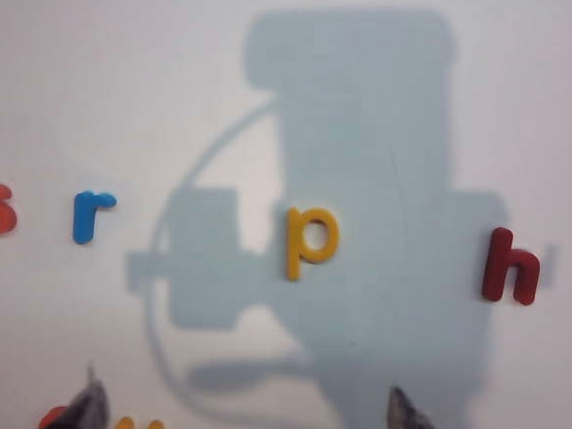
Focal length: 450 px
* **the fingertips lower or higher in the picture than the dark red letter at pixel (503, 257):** lower
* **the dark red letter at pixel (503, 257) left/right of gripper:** right
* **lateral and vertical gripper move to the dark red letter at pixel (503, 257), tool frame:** 99 mm right; 33 mm down
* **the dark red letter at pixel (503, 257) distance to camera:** 193 mm
